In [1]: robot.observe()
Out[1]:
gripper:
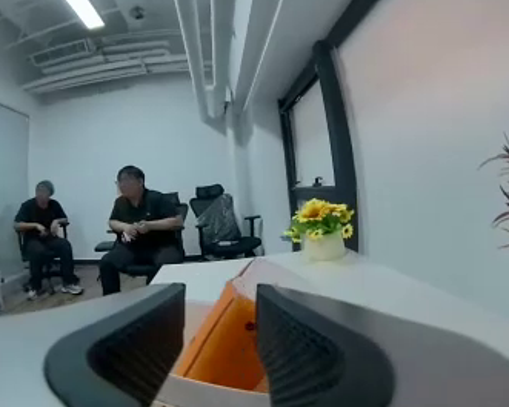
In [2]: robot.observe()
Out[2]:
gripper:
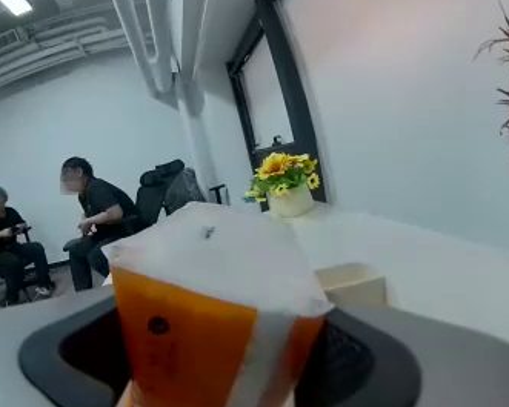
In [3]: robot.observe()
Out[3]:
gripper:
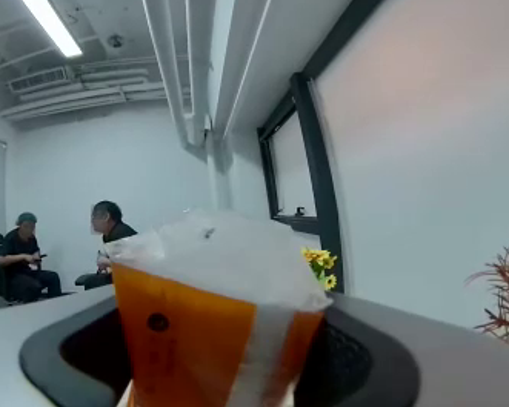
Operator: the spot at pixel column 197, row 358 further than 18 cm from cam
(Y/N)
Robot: N
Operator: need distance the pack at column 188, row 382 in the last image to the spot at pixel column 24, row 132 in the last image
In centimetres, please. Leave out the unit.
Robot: 433
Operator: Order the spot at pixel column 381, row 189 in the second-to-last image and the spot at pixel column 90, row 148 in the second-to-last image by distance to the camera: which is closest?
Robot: spot at pixel column 381, row 189 in the second-to-last image
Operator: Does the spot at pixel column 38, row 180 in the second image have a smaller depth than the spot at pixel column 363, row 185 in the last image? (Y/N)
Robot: N
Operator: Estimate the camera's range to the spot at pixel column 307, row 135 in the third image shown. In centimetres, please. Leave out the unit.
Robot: 129
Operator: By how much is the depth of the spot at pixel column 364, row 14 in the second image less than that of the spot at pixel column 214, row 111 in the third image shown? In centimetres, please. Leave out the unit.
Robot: 156
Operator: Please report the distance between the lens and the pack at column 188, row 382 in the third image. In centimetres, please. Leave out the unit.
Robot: 8
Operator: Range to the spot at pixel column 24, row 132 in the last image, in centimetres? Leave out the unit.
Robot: 242
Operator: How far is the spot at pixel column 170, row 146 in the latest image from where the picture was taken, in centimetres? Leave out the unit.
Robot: 304
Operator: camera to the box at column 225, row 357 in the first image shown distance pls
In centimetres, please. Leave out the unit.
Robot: 14
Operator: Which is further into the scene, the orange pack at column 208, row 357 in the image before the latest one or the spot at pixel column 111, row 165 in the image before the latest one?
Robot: spot at pixel column 111, row 165 in the image before the latest one
